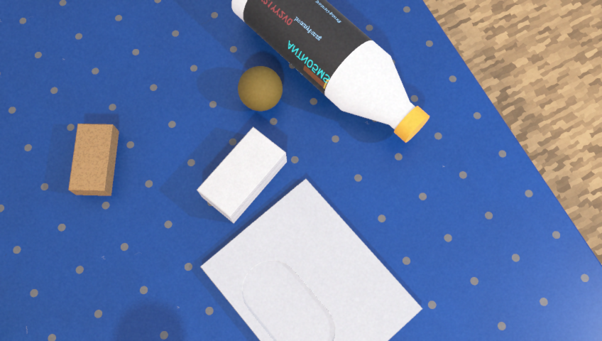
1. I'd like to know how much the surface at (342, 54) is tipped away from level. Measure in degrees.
12 deg.
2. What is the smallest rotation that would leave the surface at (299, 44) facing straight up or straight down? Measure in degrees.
46 deg.
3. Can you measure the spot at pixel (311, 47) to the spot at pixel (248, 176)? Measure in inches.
4.7 inches.
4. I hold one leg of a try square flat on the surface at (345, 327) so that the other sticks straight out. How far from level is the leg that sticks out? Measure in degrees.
90 deg.
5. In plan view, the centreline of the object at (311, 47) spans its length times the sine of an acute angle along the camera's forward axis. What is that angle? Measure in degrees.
45 deg.
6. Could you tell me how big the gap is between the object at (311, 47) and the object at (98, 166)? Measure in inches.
5.9 inches.
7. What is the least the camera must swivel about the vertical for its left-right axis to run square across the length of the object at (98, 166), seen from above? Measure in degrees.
4 deg.
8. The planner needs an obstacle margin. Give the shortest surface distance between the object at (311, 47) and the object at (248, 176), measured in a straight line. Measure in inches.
2.4 inches.
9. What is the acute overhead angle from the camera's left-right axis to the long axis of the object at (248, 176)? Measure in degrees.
51 deg.
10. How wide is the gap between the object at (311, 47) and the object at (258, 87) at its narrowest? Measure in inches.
0.6 inches.
